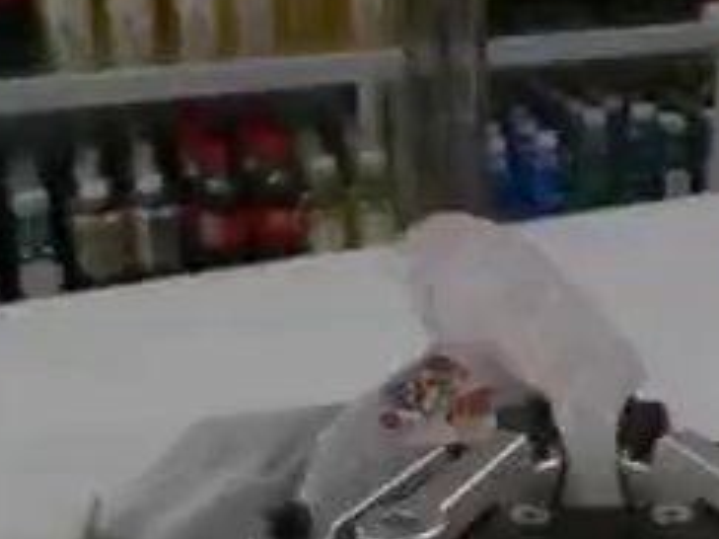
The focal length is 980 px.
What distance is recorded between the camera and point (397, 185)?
1.41 metres

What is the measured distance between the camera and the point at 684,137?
4.783 ft

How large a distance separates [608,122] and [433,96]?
0.33 m

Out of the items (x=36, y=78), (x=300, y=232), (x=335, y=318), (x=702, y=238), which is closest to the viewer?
(x=335, y=318)

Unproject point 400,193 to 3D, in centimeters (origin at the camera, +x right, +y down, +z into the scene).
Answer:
(6.4, -10.9, 140.8)

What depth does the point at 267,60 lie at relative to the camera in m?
1.25

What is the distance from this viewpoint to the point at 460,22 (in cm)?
119.9

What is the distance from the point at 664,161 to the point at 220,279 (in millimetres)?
1091

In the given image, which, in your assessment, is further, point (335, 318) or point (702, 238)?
point (702, 238)

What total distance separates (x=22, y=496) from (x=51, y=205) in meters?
0.97

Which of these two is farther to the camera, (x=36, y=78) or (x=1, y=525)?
(x=36, y=78)

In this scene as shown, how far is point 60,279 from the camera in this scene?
1314mm

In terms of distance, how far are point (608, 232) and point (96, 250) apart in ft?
2.84

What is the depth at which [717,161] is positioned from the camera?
130.4 cm

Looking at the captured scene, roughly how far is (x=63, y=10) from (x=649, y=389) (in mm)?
965

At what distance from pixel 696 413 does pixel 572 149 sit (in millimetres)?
1060

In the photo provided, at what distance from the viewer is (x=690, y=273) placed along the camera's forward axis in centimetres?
52.3

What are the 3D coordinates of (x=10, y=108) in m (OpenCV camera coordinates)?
(-0.397, -0.190, 1.199)

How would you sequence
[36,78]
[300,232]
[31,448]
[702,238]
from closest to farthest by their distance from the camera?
1. [31,448]
2. [702,238]
3. [36,78]
4. [300,232]

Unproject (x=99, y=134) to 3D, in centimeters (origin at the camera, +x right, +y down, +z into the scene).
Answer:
(-36.3, -19.6, 146.1)

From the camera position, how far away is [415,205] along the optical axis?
1.40m

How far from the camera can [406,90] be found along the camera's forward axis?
1.34 m

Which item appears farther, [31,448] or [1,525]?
[31,448]
